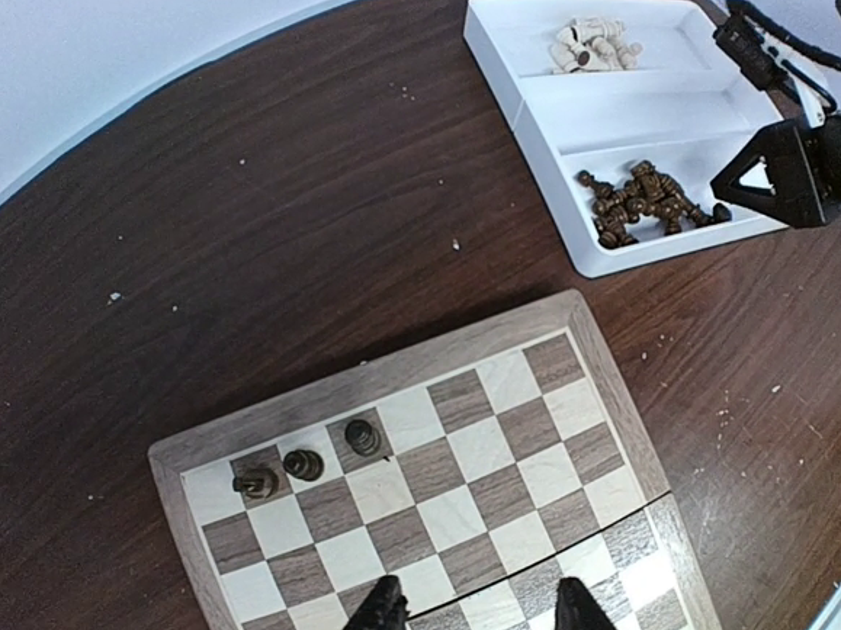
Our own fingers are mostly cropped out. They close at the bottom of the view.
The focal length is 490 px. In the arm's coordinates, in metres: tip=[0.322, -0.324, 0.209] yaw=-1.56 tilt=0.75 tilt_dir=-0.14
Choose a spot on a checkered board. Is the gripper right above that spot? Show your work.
Checkered board: pixel (510, 456)
Where the gripper would land: (437, 537)
Error right in the picture ≈ 0.041 m
Error up in the picture ≈ 0.047 m
Picture right, in the arm's axes = (cos(yaw), sin(yaw)) = (cos(-1.56), sin(-1.56)) = (0.011, -1.000)
Picture up, in the arm's axes = (-sin(yaw), cos(yaw)) = (1.000, 0.011)
Move = error right * picture right + error up * picture up = 0.041 * (0.011, -1.000) + 0.047 * (1.000, 0.011) = (0.047, -0.040) m
Target = tip + move = (0.322, -0.324) + (0.047, -0.040) = (0.369, -0.364) m
Length of the move = sqrt(0.047^2 + (-0.040)^2) = 0.062 m
Lined up (within 0.02 m)? 0.062 >= 0.02, so no
